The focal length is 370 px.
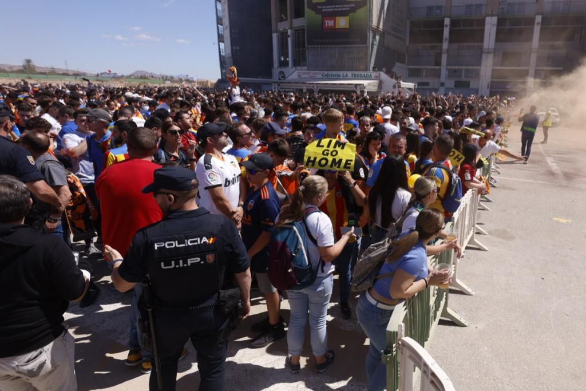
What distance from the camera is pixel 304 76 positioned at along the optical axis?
144ft

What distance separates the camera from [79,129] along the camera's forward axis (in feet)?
19.9

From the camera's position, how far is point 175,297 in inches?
93.2

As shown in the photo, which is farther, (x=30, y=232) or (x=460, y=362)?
(x=460, y=362)

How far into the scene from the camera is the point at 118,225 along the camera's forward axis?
3.16 metres

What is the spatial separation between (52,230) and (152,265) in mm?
2560

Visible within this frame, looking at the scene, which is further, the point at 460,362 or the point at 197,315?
the point at 460,362

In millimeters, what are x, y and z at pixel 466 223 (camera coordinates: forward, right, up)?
(5516, 2557, -413)

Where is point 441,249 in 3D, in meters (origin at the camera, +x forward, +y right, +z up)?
(3.27, 1.30, -0.47)

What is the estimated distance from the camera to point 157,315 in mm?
2424

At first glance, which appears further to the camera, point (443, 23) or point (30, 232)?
point (443, 23)

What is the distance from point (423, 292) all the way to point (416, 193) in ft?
2.80

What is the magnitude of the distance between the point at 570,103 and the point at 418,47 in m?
24.9

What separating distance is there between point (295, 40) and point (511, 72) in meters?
27.3

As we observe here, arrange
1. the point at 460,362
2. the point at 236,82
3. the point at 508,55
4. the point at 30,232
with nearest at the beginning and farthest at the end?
the point at 30,232, the point at 460,362, the point at 236,82, the point at 508,55

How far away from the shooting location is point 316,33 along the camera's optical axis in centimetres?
4353

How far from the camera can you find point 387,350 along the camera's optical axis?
2.54 meters

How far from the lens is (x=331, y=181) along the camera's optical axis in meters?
3.96

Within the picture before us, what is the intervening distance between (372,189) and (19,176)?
11.0ft

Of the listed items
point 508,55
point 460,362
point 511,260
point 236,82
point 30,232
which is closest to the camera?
point 30,232

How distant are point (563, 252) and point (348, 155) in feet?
15.5

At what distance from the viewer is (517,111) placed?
35.2 metres

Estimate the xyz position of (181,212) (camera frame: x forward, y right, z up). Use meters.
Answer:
(2.34, -0.70, -0.10)
